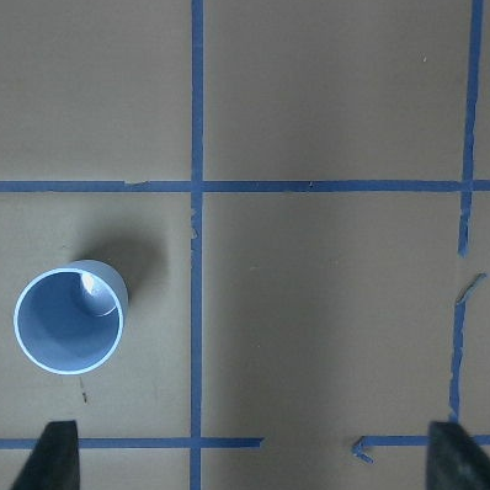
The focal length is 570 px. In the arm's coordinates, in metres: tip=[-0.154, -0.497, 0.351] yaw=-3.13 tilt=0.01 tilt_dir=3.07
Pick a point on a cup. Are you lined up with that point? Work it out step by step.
Cup: pixel (70, 309)
Spot straight below the gripper: (214, 252)
Gap right in the image ≈ -0.131 m
Gap up in the image ≈ -0.049 m
Image right, in the arm's axes = (cos(yaw), sin(yaw)) = (cos(-3.13), sin(-3.13)) = (-1.000, -0.012)
Image up, in the arm's axes = (-sin(yaw), cos(yaw)) = (0.012, -1.000)
Move = gap right * image right + gap up * image up = -0.131 * (-1.000, -0.012) + (-0.049) * (0.012, -1.000) = (0.130, 0.051) m
Goal = tip + move = (-0.154, -0.497) + (0.130, 0.051) = (-0.024, -0.446) m
Distance to move = sqrt(0.130^2 + 0.051^2) = 0.140 m
Lined up (within 0.02 m)? 0.140 >= 0.02, so no
